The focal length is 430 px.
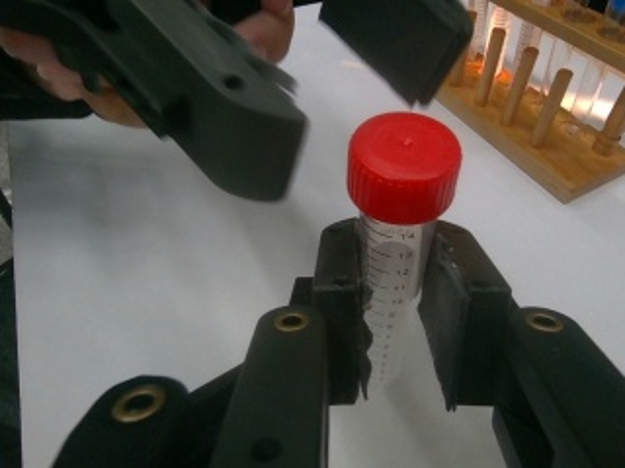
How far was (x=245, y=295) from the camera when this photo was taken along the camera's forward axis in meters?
0.239

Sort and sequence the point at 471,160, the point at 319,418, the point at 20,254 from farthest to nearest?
the point at 471,160, the point at 20,254, the point at 319,418

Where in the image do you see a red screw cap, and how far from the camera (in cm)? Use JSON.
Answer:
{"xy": [403, 166], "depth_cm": 6.1}

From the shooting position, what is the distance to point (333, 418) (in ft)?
0.636

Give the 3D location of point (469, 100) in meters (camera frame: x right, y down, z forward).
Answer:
(0.125, -0.106, 0.326)

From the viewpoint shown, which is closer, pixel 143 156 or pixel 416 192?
pixel 416 192

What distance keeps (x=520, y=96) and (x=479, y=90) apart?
0.038 m

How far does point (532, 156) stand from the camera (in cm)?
28.1

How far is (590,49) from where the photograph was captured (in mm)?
248

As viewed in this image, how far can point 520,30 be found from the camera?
0.306 metres

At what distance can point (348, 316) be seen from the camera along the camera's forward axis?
0.243 feet

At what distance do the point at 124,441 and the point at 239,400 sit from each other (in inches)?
0.54

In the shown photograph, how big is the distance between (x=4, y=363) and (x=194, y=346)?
140 millimetres

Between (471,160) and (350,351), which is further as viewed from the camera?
(471,160)

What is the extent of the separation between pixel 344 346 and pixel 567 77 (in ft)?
0.829

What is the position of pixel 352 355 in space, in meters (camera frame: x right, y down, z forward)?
(0.007, 0.022, 0.076)

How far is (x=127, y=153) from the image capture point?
0.324 meters

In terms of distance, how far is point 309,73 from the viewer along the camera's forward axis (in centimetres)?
38.6
